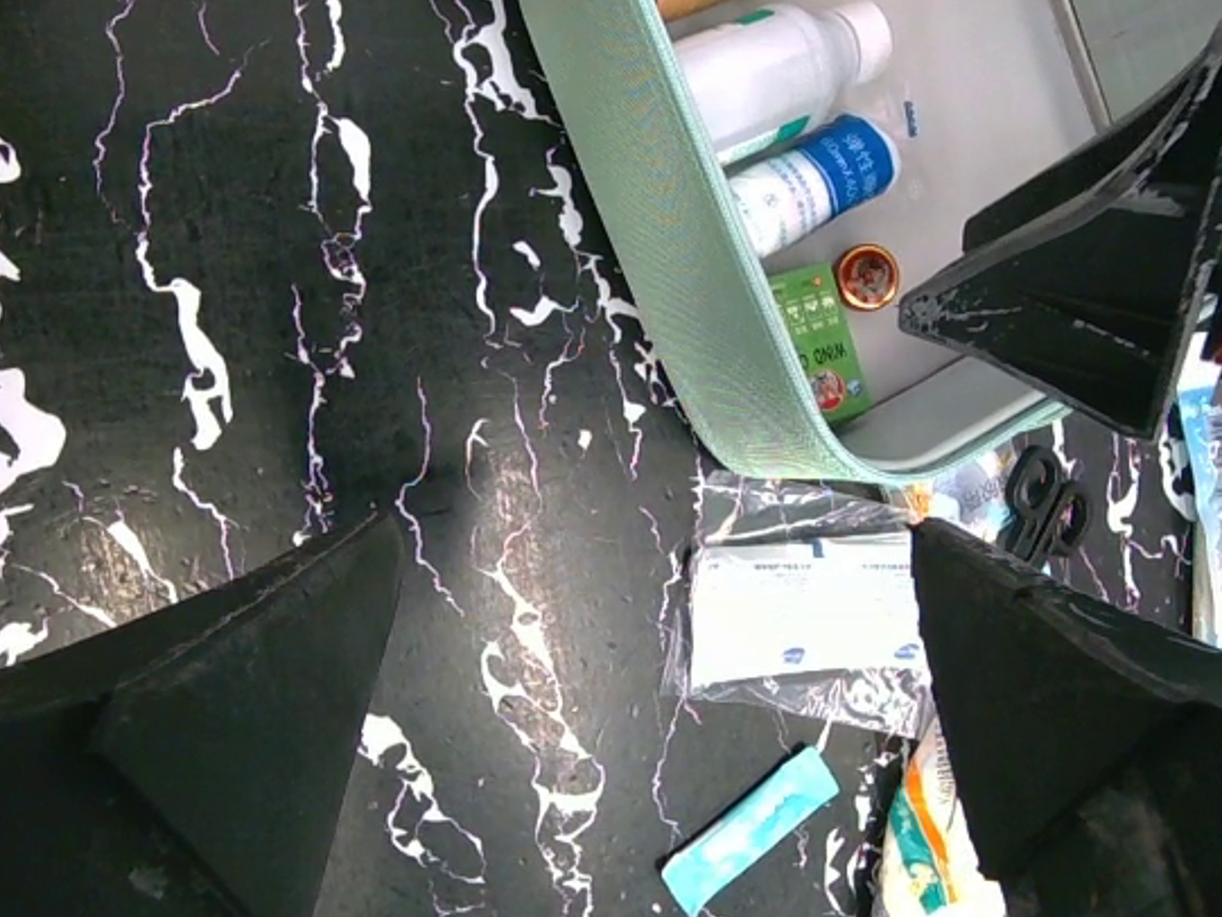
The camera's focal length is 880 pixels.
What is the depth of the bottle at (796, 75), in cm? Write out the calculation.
True span ≈ 4.2 cm
Edge pixels: (769, 7), (816, 124)
Span in the image = √((816 - 769)² + (124 - 7)²) = 126 px
Distance = focal length × true span / span in the image = 880 × 4.2 / 126 = 29.3 cm
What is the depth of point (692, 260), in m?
0.269
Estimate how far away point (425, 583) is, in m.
0.294
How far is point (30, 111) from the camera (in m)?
0.254
